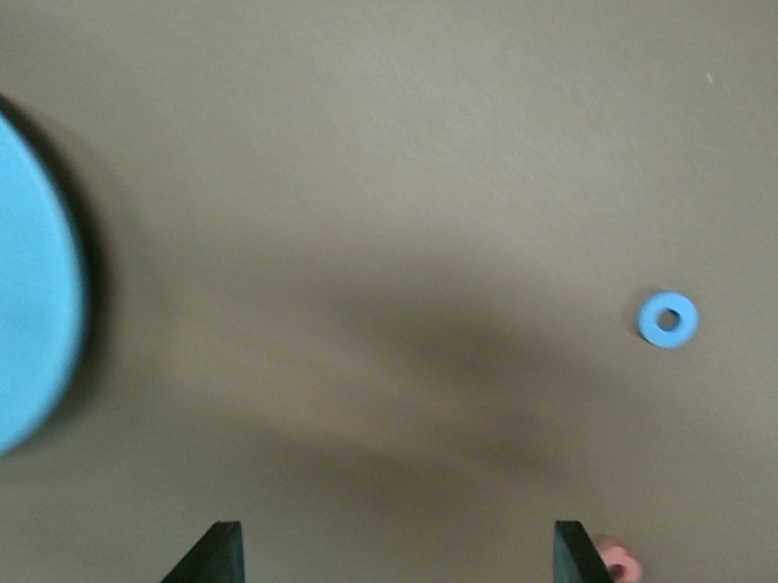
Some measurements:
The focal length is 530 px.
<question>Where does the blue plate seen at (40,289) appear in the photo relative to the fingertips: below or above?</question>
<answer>above</answer>
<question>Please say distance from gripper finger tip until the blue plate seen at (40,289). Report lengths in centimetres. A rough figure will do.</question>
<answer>22</answer>
